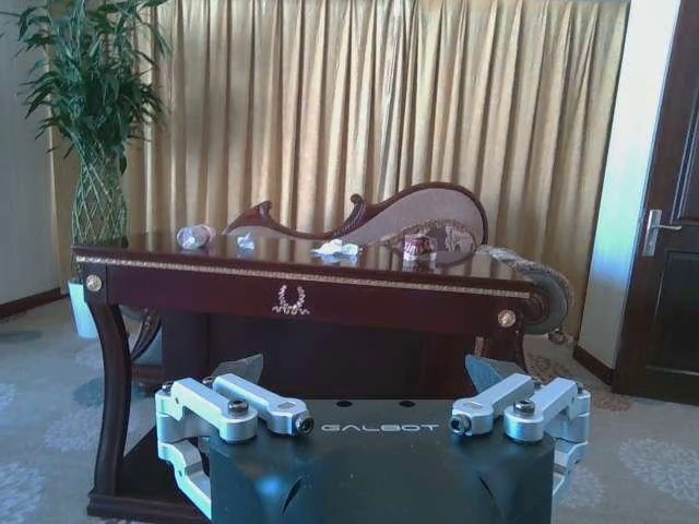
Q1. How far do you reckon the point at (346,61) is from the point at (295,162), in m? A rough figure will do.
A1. 0.8 m

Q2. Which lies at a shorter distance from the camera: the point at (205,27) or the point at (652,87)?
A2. The point at (652,87) is nearer.

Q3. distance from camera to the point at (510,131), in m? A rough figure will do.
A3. It's 3.0 m away.

